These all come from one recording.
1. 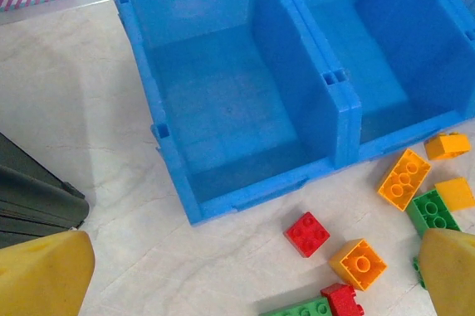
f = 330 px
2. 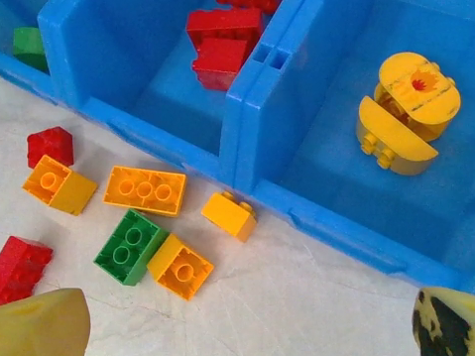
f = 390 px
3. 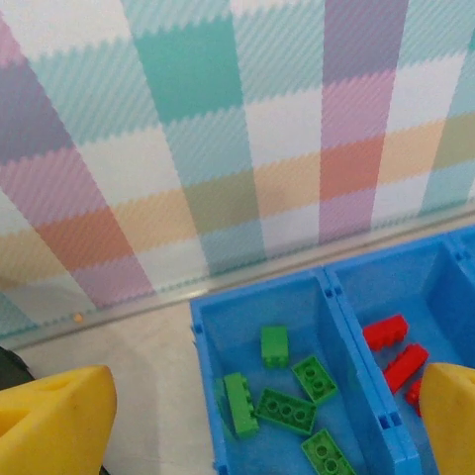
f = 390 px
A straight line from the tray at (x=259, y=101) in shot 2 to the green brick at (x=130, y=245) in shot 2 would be 16.2 centimetres long.
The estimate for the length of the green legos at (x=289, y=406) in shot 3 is 6.4 centimetres.
